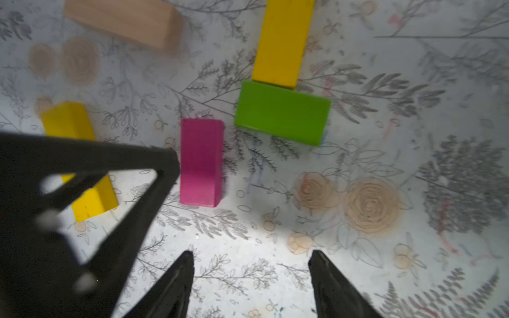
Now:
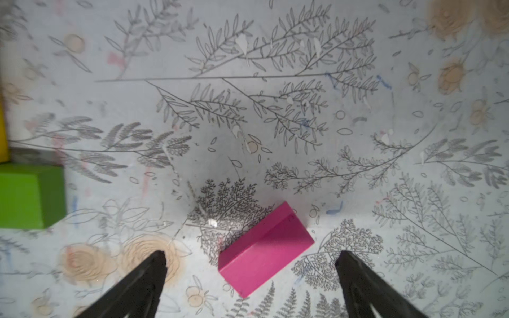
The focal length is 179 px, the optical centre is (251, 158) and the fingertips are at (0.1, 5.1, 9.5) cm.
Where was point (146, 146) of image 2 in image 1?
[399, 94]
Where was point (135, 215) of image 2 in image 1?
[370, 156]
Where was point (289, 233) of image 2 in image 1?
out of view
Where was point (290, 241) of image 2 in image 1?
out of view
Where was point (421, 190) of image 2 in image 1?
out of view
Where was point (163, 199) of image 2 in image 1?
[400, 147]
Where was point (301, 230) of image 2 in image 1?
out of view
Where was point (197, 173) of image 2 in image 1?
[441, 127]
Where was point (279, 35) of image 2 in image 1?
out of view
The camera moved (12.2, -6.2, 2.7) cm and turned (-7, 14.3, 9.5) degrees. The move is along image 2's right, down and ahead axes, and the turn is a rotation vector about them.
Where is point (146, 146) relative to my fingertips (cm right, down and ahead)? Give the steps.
Match in image 1: (399, 94)
Lens distortion: small
Without the rotation = (399, 94) rotated by (7, -14.3, -9.5) degrees = (329, 61)
Parallax in x = 329 − 146 = 183 px
Pixels from centre = 329 − 251 = 78 px
Depth = (focal length × move right − pixels from centre × move ahead) / parallax = (179 × 12.2 − 78 × 2.7) / 183 = (2183.8 − 210.6) / 183 = 1973.2 / 183 = 10.8 cm
Right of the camera = (x − centre x) × depth / focal length = (146 − 251) × 10.8 / 179 = -6.3 cm
Down from the camera = (y − centre y) × depth / focal length = (146 − 158) × 10.8 / 179 = -0.7 cm
Offset = (right, down, depth) − fingertips = (-6.3, -0.7, 10.8) − (0.1, 5.1, 9.5) = (-6.4, -5.8, 1.3) cm
Between the fingers? no
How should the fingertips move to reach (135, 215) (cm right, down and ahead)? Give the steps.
Match in image 1: (370, 156)
Lens distortion: small
Without the rotation = (370, 156) rotated by (7, -14.3, -9.5) degrees = (312, 121)
Parallax in x = 312 − 135 = 177 px
Pixels from centre = 312 − 251 = 61 px
Depth = (focal length × move right − pixels from centre × move ahead) / parallax = (179 × 12.2 − 61 × 2.7) / 177 = (2183.8 − 164.7) / 177 = 2019.1 / 177 = 11.4 cm
Right of the camera ≈ -7.4 cm
Down from the camera ≈ 3.3 cm
Offset = (right, down, depth) − fingertips = (-7.4, 3.3, 11.4) − (0.1, 5.1, 9.5) = (-7.5, -1.8, 1.9) cm
Between the fingers? no
